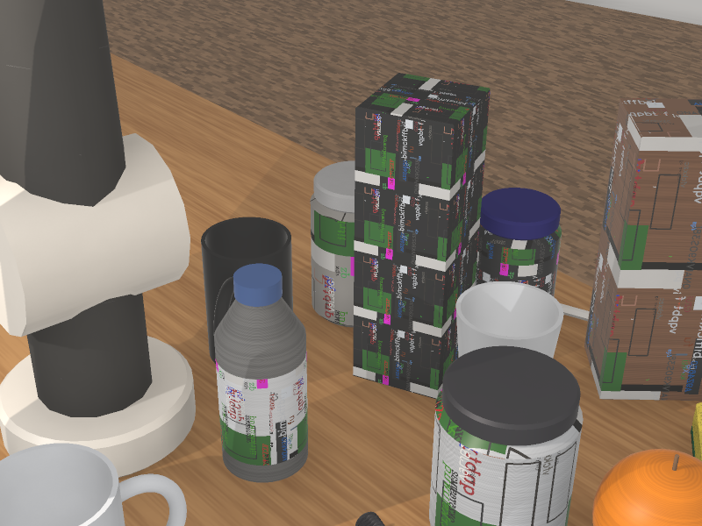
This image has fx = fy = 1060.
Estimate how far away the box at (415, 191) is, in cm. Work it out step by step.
Physical size ~ 22.9 cm
Edges: (400, 388), (424, 77)
Size in the image = sqrt((424 - 400)**2 + (388 - 77)**2) = 312 px
Distance = focal length * physical size / size in the image = 1060 * 22.9 / 312 = 77.8 cm
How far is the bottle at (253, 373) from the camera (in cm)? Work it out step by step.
Physical size ~ 5.7 cm
Edges: (217, 374), (306, 372)
Size in the image = sqrt((306 - 217)**2 + (374 - 372)**2) = 89 px
Distance = focal length * physical size / size in the image = 1060 * 5.7 / 89 = 67.9 cm
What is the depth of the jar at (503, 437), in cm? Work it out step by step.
Physical size ~ 8.3 cm
Edges: (433, 433), (579, 442)
Size in the image = sqrt((579 - 433)**2 + (442 - 433)**2) = 146 px
Distance = focal length * physical size / size in the image = 1060 * 8.3 / 146 = 60.3 cm
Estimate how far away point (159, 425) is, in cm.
70.2
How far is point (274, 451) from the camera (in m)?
0.689
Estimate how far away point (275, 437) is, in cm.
68.4
